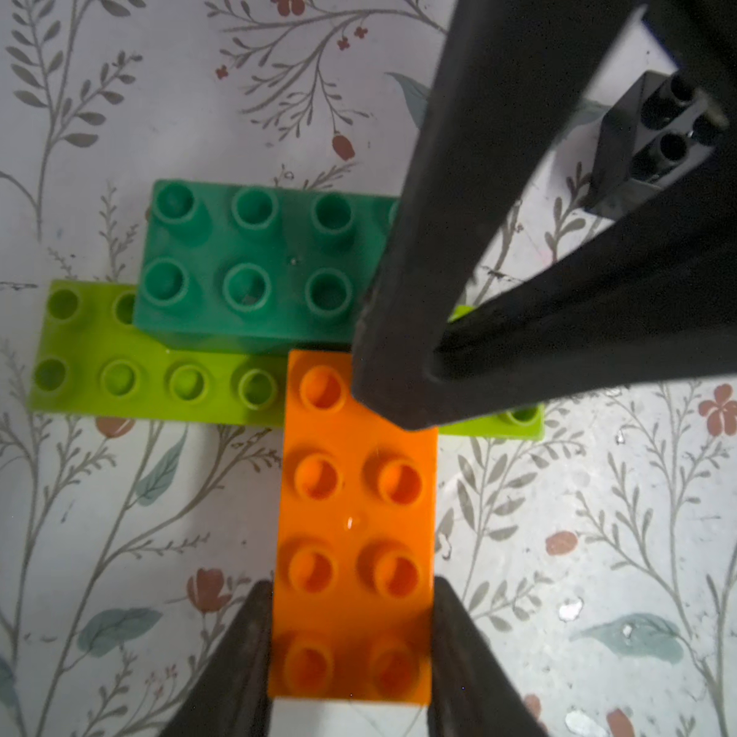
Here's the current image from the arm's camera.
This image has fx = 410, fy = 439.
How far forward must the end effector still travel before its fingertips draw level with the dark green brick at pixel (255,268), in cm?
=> 2.4 centimetres.
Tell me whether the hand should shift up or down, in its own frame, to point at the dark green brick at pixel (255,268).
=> Up.
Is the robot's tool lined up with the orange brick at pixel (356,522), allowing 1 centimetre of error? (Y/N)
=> N.
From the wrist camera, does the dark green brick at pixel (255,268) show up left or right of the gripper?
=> Left.
